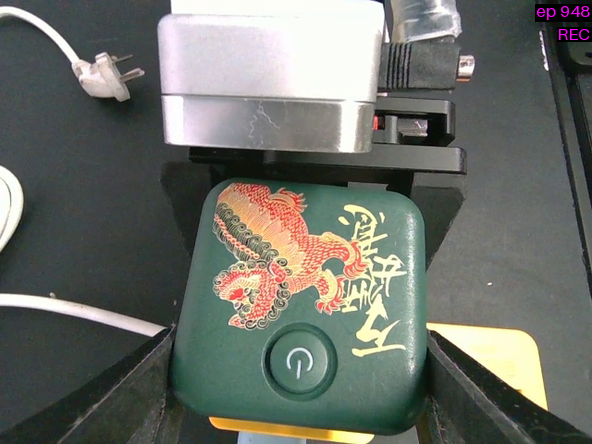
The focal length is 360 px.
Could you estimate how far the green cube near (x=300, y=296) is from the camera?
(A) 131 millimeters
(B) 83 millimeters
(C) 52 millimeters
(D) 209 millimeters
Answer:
B
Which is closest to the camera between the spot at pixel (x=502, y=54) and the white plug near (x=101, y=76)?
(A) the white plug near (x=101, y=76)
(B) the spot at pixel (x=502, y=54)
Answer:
A
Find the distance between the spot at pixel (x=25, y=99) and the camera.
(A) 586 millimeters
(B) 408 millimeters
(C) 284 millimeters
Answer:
C
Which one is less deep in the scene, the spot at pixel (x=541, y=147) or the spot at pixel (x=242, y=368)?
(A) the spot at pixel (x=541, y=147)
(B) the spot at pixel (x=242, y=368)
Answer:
B
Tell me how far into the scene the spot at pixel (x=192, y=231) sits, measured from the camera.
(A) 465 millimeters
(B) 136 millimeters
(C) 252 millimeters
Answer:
B
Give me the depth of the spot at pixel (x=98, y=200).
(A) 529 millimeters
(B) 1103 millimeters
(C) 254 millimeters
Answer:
C
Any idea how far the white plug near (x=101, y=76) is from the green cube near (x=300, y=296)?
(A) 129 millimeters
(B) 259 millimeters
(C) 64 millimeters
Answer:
B
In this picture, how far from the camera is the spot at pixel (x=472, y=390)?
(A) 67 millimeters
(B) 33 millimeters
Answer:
A
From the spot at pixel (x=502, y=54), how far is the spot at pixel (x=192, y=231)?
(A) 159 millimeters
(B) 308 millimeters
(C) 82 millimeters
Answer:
B
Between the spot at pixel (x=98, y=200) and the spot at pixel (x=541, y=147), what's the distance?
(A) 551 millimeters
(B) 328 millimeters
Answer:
B
